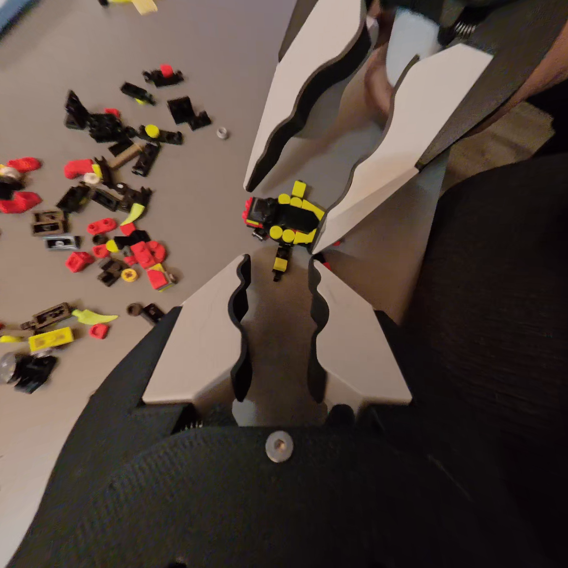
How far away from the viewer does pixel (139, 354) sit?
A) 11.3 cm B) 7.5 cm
B) 7.5 cm
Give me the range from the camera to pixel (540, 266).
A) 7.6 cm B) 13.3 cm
B) 13.3 cm
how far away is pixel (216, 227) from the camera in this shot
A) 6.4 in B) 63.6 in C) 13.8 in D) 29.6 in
A) 6.4 in
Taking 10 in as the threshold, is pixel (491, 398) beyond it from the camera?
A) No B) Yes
A) No
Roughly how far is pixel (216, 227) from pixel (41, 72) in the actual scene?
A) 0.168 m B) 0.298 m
A) 0.168 m
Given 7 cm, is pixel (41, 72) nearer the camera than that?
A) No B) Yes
A) No
